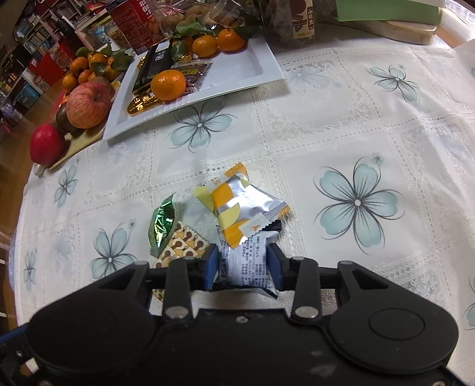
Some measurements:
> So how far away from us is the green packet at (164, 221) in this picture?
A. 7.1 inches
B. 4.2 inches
A. 7.1 inches
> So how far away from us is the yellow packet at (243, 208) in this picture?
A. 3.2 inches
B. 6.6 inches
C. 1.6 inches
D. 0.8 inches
B. 6.6 inches
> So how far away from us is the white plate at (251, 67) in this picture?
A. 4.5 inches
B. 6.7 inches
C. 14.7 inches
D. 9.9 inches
D. 9.9 inches
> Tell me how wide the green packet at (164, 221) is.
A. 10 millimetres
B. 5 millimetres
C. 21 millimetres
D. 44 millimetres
C. 21 millimetres
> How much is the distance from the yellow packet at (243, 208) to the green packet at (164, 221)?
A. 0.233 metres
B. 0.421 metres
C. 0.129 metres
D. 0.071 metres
D. 0.071 metres
